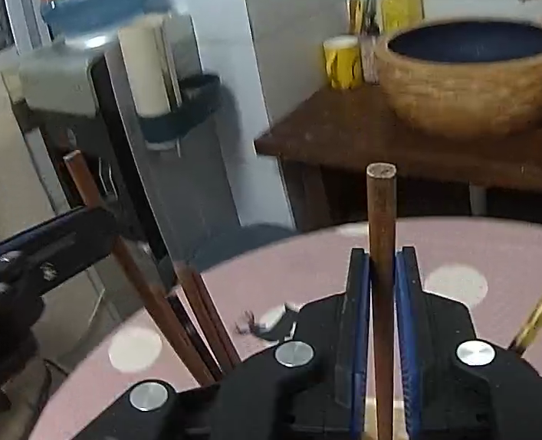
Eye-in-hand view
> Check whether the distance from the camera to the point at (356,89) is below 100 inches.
Yes.
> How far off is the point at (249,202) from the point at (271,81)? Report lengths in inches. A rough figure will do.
13 inches or so.
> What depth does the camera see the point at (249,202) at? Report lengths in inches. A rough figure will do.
The point at (249,202) sits about 47 inches away.
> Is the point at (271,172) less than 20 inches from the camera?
No.
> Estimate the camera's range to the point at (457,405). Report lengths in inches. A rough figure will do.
The depth is 3 inches.
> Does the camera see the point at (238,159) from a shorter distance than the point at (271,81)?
No.
